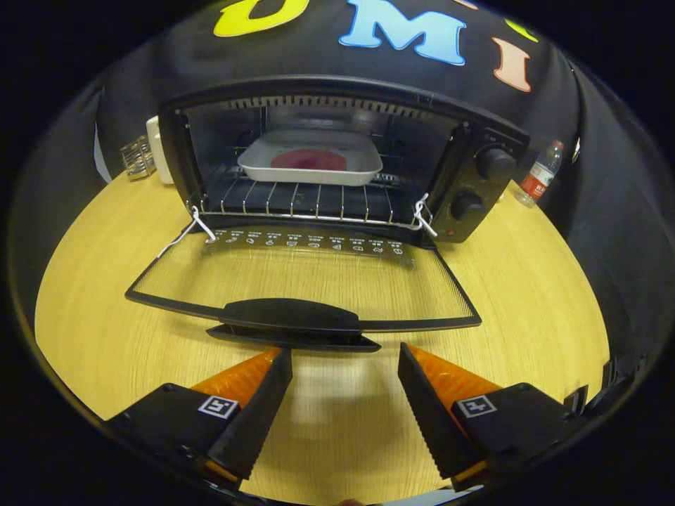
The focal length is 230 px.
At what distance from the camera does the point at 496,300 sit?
0.214 meters

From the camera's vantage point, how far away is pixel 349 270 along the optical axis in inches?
9.12

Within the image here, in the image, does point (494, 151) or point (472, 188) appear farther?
point (472, 188)

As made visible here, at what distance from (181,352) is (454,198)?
0.307 m

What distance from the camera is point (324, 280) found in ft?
0.723

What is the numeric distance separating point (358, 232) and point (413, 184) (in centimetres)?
8.8

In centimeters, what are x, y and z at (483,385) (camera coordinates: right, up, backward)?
(6.9, -7.4, -7.3)

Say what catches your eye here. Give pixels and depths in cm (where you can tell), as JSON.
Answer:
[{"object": "toaster oven", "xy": [484, 126], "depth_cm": 12.8}, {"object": "wooden table", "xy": [526, 295], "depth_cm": 22.1}, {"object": "door handle", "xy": [291, 316]}]

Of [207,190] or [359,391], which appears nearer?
[359,391]

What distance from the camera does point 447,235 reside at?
0.239 meters

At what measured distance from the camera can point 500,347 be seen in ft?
0.552

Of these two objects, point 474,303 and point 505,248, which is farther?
point 505,248

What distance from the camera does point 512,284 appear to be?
9.18 inches

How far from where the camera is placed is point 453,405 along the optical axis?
62 millimetres

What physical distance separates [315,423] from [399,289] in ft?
0.539

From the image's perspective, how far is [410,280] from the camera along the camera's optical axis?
0.750ft

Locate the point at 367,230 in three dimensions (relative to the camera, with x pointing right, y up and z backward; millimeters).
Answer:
(30, 26, -228)

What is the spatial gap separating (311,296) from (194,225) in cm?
14.9
